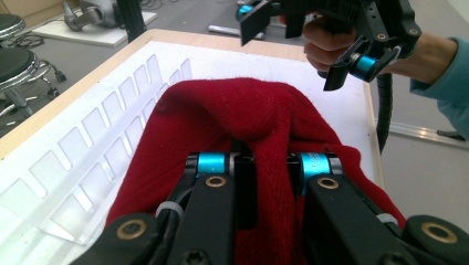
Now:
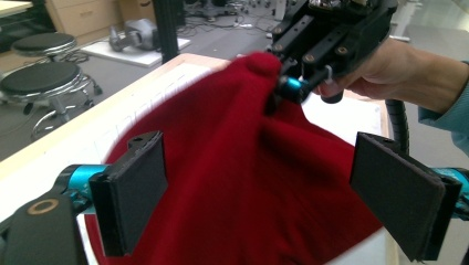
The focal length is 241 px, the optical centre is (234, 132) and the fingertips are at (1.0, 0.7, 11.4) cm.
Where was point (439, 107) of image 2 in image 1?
[429, 79]
